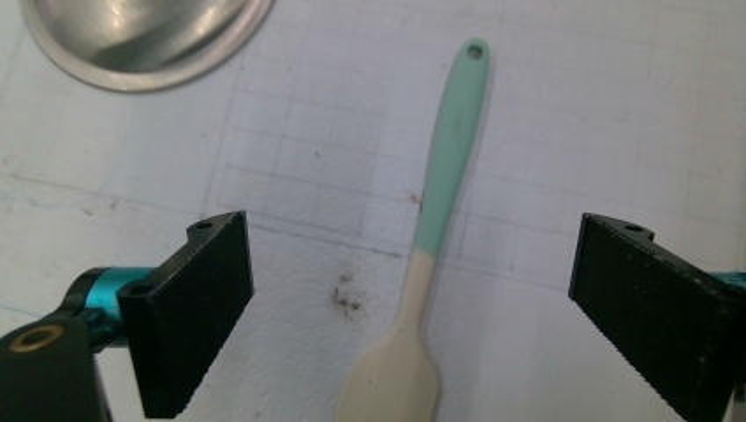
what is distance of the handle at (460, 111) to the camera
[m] Approximately 0.183 m.
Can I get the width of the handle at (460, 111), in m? 0.018 m
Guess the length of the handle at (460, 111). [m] It comes to about 0.106 m.
